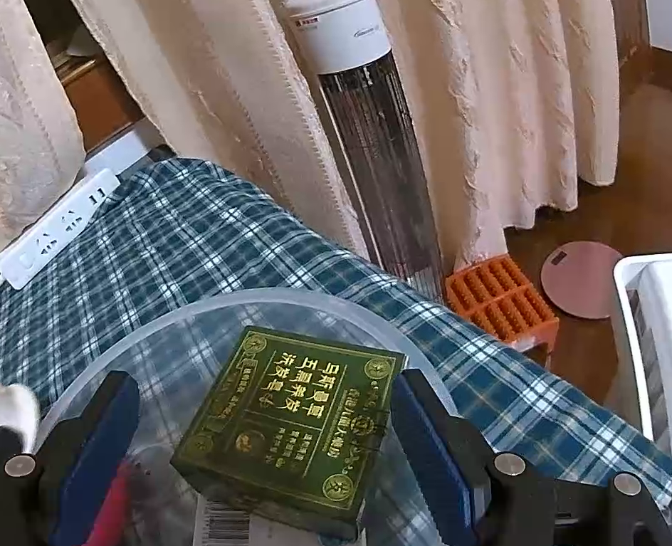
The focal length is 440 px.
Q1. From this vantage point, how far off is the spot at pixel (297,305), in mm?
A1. Roughly 216 mm.

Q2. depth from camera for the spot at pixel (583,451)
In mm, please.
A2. Roughly 145 mm.

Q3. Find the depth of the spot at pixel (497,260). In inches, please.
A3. Roughly 41.5 in.

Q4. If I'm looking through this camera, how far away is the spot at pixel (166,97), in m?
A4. Roughly 0.518 m.

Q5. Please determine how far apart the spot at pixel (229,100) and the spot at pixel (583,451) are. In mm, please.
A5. Roughly 524 mm.

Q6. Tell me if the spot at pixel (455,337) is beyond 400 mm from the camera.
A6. No.

